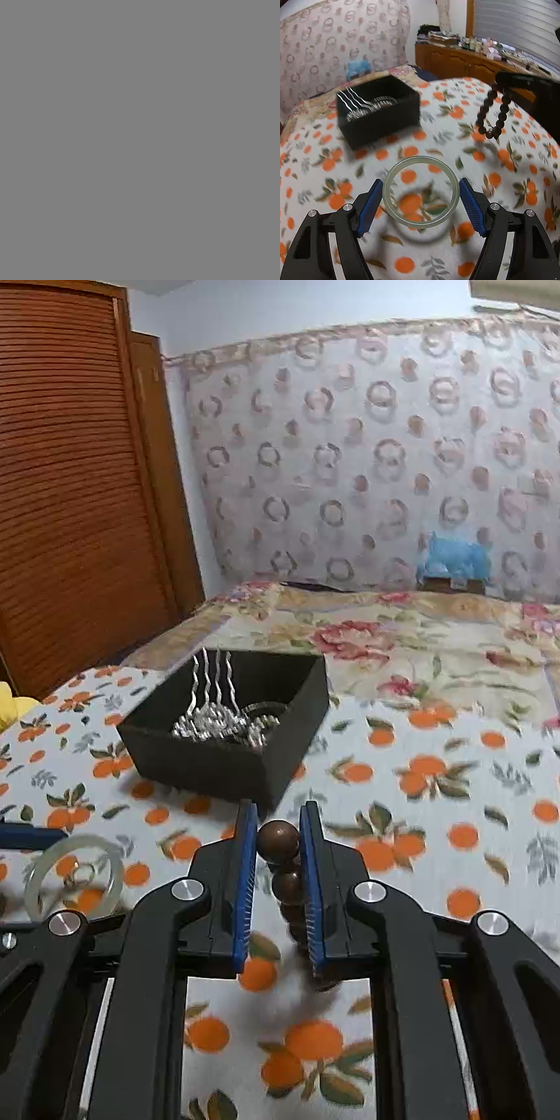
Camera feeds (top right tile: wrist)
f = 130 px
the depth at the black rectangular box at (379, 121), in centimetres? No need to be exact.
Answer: 18
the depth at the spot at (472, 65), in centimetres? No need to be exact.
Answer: 121
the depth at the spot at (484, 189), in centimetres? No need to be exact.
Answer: 15
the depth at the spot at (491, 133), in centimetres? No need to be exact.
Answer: 18
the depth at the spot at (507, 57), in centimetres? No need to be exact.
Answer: 108
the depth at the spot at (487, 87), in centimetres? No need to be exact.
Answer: 37
